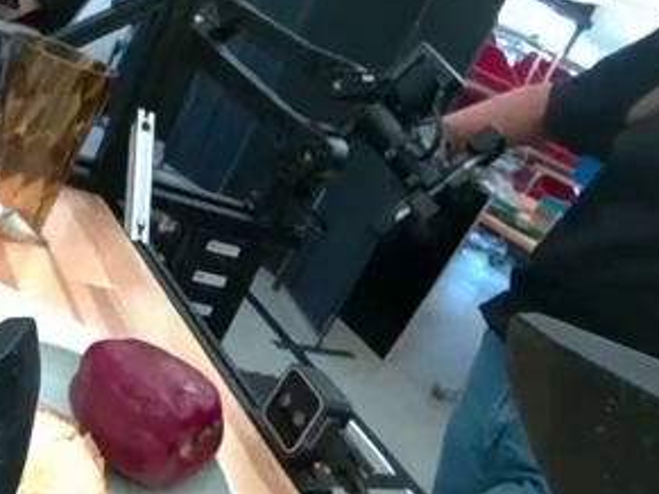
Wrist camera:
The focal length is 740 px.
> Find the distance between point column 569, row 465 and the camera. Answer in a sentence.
It's roughly 0.10 m from the lens.
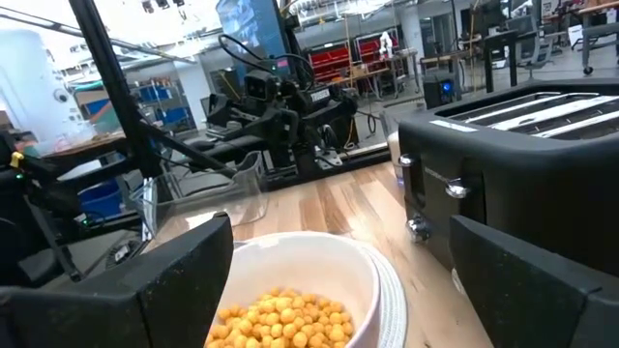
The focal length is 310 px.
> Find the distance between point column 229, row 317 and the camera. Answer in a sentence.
It's roughly 0.31 m from the lens.
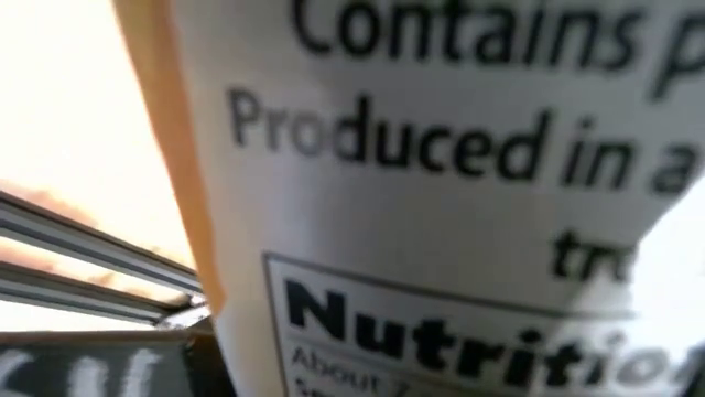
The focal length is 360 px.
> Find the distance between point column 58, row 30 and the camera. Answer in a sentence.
It's roughly 0.21 m from the lens.
